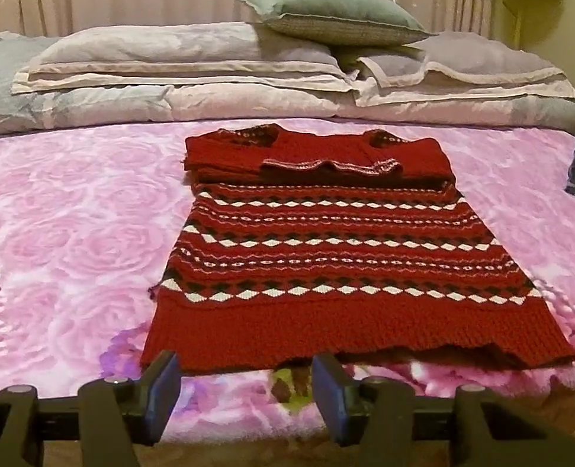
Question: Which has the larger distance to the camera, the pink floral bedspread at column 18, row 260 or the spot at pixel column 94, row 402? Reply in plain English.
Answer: Looks like the pink floral bedspread at column 18, row 260.

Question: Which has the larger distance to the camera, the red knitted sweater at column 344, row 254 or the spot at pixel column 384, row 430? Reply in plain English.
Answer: Looks like the red knitted sweater at column 344, row 254.

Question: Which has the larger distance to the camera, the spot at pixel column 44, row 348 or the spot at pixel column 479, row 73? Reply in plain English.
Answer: Looks like the spot at pixel column 479, row 73.

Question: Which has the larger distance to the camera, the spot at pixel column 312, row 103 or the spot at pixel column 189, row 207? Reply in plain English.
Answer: Looks like the spot at pixel column 312, row 103.

